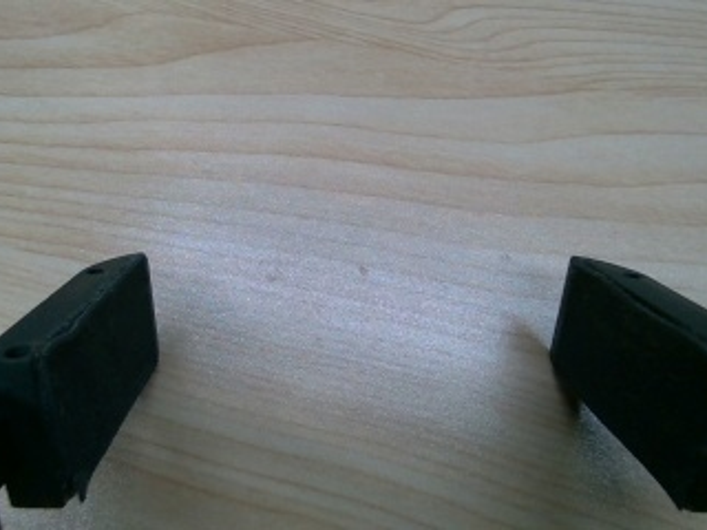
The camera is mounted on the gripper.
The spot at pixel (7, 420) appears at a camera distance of 5.7 cm.
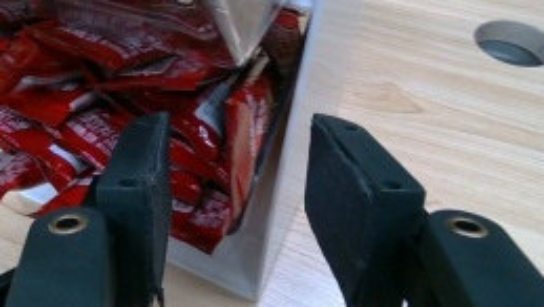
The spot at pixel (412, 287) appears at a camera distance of 8.1 cm.
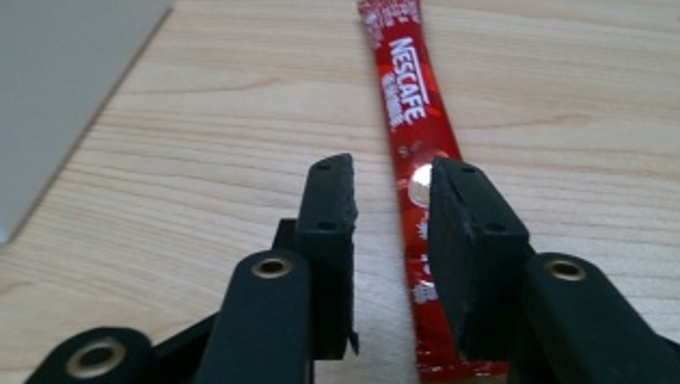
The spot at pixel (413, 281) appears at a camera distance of 12.7 cm.
